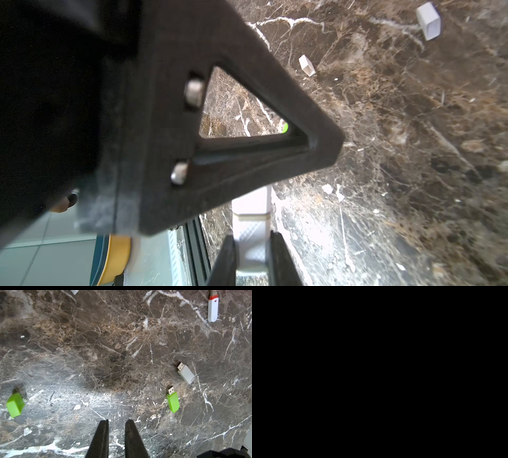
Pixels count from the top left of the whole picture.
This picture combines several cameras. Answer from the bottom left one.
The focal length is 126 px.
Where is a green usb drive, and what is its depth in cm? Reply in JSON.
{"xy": [172, 401], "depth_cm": 23.8}
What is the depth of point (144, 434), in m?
0.24
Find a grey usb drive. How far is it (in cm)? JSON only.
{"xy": [186, 373], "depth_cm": 23.6}
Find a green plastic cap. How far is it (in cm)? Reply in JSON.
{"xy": [15, 404], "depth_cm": 12.8}
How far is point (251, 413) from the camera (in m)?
0.42
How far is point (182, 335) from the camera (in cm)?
22.1
